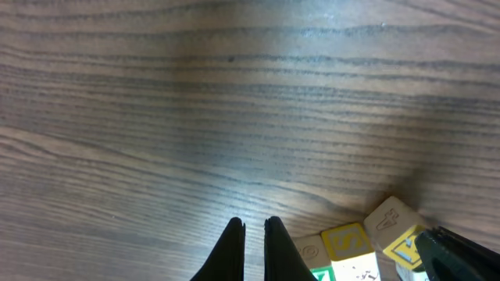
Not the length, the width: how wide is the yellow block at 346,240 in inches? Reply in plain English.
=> The yellow block at 346,240 is approximately 1.1 inches in width.
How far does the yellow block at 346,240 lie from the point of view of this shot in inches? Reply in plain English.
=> The yellow block at 346,240 appears at a camera distance of 7.1 inches.
